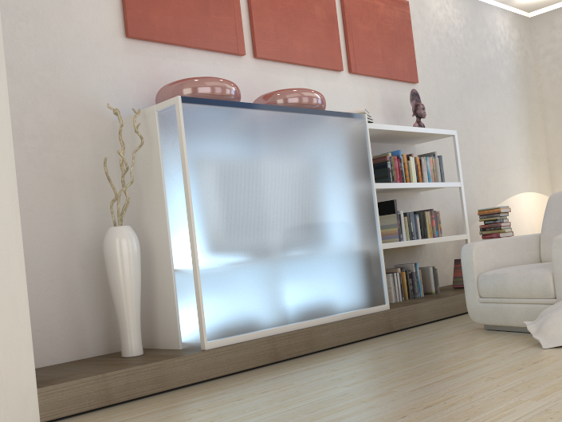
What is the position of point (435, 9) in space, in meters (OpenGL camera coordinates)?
(1.56, 2.04, -7.22)

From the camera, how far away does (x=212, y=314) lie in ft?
12.7

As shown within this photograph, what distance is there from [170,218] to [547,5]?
254 inches

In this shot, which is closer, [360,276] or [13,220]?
[13,220]

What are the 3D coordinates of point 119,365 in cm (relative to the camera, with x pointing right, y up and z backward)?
(-82, -78, -355)

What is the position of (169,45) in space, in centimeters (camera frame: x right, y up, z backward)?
(-75, 111, -475)

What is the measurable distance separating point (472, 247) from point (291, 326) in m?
1.32

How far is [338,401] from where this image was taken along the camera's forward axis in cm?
291

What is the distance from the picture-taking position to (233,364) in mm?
3880

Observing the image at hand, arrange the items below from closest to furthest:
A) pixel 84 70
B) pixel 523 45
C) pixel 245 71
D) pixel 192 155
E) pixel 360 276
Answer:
1. pixel 192 155
2. pixel 84 70
3. pixel 360 276
4. pixel 245 71
5. pixel 523 45

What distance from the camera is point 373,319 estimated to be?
4.79 metres

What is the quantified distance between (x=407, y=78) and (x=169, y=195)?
11.2ft

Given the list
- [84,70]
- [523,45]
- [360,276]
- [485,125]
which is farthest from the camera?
[523,45]

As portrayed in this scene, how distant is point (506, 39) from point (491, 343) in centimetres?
524

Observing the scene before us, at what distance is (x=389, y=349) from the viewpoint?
13.7ft

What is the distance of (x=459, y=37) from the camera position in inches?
295

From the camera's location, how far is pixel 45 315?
12.8 feet

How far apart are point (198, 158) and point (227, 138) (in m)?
0.26

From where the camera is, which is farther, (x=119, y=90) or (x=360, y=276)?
(x=360, y=276)

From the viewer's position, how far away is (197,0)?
4.92 metres

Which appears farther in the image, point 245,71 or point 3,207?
point 245,71

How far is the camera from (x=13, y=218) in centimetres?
310

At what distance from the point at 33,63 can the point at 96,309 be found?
1.46 meters
